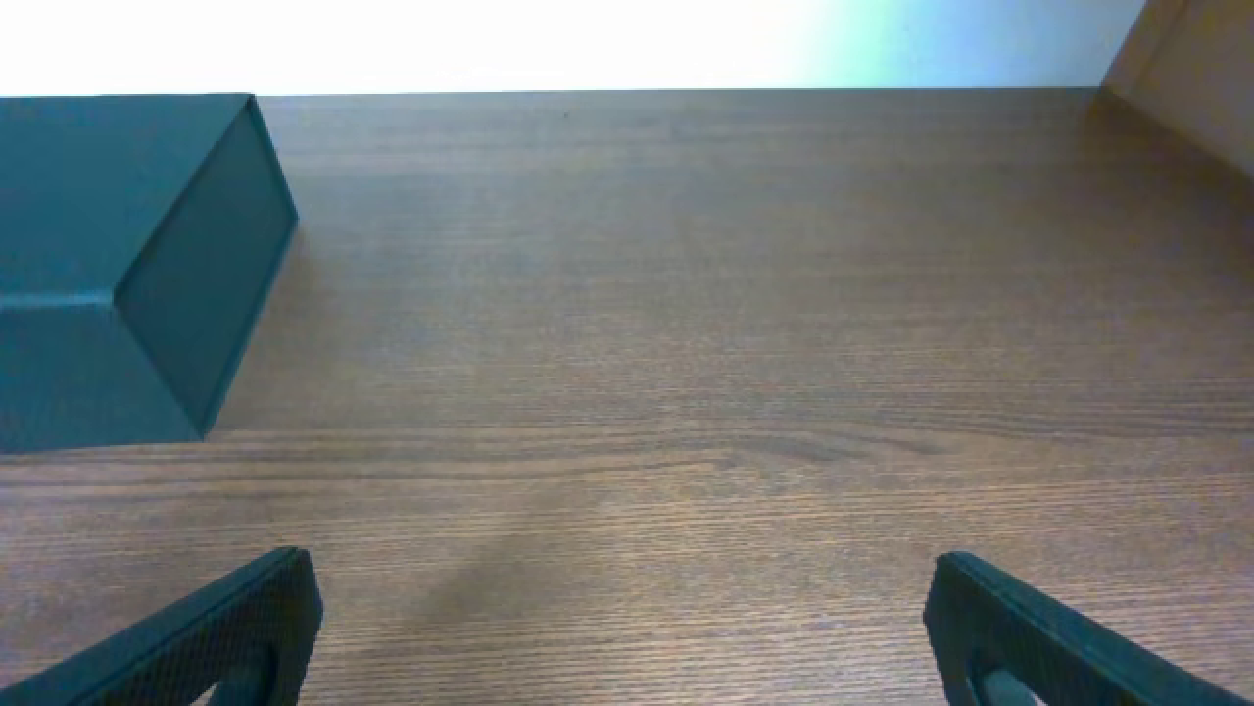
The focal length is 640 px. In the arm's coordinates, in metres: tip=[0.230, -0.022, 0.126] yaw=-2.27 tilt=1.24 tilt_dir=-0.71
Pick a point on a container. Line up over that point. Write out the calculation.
Container: at (126, 265)
Going straight down, the gripper lands: below the image
Offset right in the image: about -0.187 m
Offset up in the image: about 0.149 m
Image right, in the arm's axes = (cos(yaw), sin(yaw)) = (cos(-2.27), sin(-2.27)) = (-0.644, -0.765)
Image up, in the arm's axes = (-sin(yaw), cos(yaw)) = (0.765, -0.644)
Move = offset right * image right + offset up * image up = -0.187 * (-0.644, -0.765) + 0.149 * (0.765, -0.644) = (0.234, 0.047) m
Goal = tip + move = (0.230, -0.022) + (0.234, 0.047) = (0.464, 0.025) m
Length of the move = sqrt(0.234^2 + 0.047^2) = 0.239 m
Already lined up (within 0.02 m)? 0.239 >= 0.02, so no
